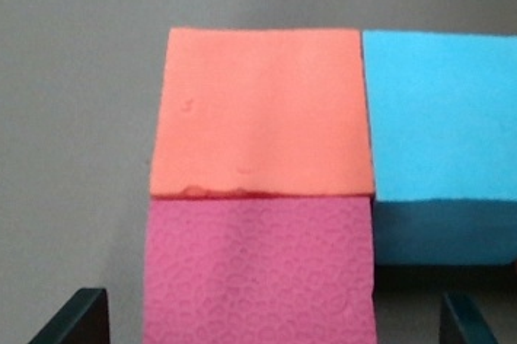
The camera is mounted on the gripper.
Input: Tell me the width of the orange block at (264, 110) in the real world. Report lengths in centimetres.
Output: 6.1 cm wide.
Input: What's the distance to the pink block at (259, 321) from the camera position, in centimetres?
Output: The depth is 13.5 cm.
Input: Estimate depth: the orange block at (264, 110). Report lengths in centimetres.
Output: 16.7 cm or so.
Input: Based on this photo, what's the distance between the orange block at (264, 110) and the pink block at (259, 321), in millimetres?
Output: Around 60 mm, point to point.
